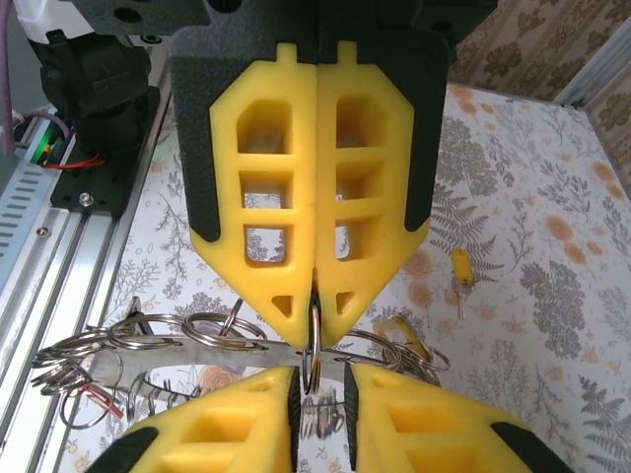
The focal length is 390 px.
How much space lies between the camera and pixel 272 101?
74 mm

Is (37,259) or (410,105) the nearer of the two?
(410,105)

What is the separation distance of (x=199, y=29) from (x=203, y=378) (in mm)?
331

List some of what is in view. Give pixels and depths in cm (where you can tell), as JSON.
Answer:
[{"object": "keyring", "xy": [315, 347]}, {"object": "red tag", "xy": [97, 395], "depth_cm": 31.2}, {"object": "flat metal strip", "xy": [187, 355]}]

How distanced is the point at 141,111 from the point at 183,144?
41.2 cm

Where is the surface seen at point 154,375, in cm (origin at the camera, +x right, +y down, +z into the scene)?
(-14.5, 12.3, 33.7)

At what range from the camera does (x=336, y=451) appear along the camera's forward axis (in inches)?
13.27

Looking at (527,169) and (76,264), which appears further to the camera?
(527,169)

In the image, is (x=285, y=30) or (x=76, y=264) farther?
(x=76, y=264)

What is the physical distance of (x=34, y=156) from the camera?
42.4cm

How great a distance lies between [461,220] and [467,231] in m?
0.02

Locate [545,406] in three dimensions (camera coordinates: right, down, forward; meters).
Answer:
(0.238, 0.178, 0.398)

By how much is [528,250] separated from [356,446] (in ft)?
1.65

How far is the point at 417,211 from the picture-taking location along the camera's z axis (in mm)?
84

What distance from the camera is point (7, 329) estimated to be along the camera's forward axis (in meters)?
0.33

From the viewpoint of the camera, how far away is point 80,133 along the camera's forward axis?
394 millimetres

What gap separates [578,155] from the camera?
633mm

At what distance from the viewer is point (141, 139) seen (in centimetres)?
45.1
